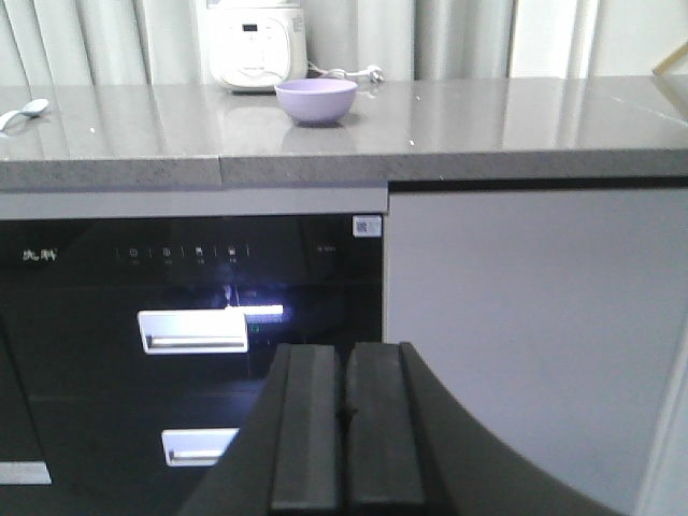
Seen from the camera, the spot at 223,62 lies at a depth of 43 inches.
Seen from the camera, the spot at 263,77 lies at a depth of 44 inches.
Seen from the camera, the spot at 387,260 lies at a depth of 31 inches.
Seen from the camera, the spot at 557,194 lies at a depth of 30 inches.
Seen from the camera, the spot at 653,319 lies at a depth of 33 inches.
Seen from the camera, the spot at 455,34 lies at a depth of 50 inches.
